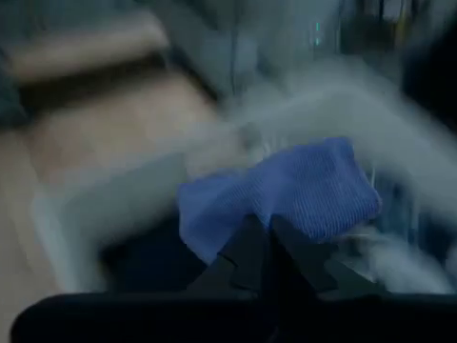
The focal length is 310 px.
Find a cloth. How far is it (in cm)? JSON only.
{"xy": [307, 186], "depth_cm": 12.1}
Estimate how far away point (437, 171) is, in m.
0.28
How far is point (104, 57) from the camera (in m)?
0.58
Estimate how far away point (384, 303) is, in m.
0.04
